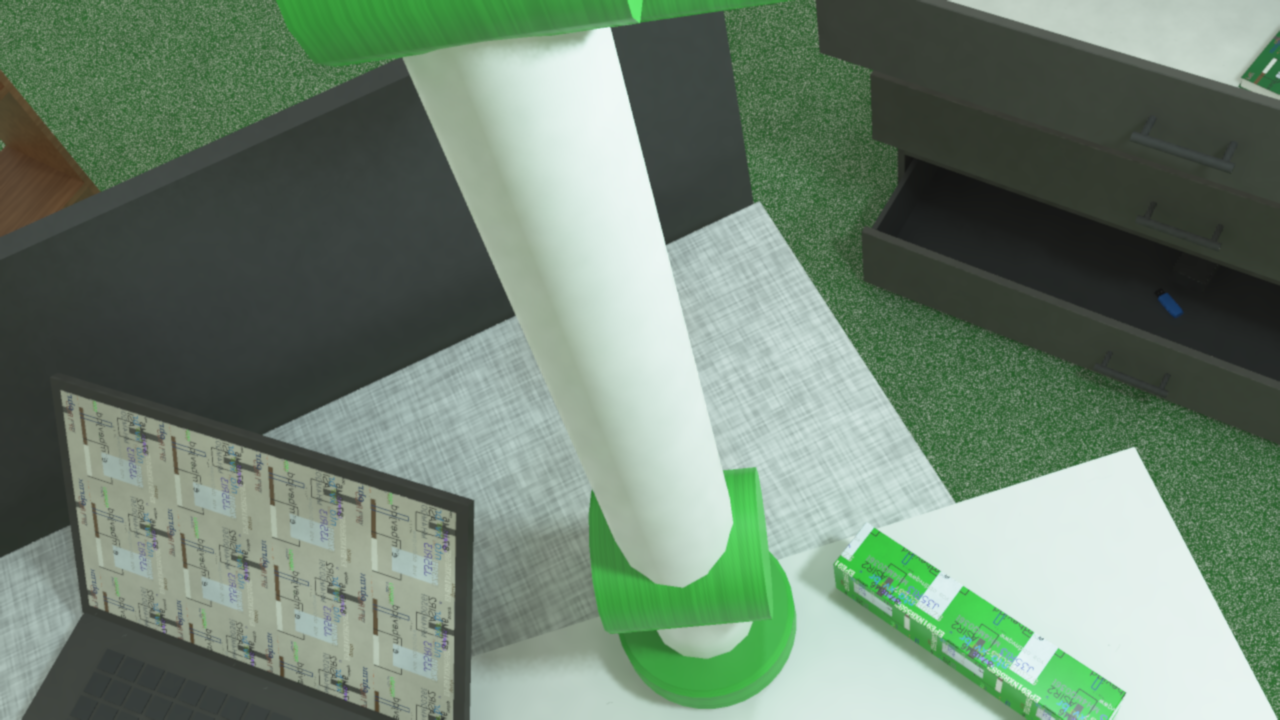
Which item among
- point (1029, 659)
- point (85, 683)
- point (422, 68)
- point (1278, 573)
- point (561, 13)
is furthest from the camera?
point (1278, 573)

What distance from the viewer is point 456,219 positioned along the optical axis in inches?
43.75

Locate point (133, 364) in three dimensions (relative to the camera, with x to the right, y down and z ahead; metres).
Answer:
(-0.397, 0.004, 1.085)

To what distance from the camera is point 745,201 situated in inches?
49.41

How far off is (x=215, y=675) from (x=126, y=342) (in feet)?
0.861

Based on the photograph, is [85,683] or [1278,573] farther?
[1278,573]

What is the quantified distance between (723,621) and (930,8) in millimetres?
835

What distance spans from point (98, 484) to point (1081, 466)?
2.359 feet

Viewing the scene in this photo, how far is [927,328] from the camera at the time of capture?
6.896ft

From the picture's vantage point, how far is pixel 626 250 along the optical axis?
1.853 ft

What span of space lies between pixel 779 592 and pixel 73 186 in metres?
1.406

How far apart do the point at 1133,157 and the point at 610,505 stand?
1.139m

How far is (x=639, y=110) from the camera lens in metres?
1.101

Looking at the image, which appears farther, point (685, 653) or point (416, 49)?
point (685, 653)

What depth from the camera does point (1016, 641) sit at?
0.911 m

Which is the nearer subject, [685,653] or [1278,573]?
[685,653]

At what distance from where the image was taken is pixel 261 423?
1.211 meters

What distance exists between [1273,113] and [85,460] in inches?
43.27

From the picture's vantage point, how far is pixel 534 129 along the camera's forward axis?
486 mm

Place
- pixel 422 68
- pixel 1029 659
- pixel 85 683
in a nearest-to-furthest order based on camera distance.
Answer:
pixel 422 68 < pixel 1029 659 < pixel 85 683

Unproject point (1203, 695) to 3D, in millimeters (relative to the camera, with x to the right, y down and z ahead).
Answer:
(375, 223, 920)

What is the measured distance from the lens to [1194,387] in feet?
6.240

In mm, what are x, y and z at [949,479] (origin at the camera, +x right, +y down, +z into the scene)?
(441, 170, 1972)
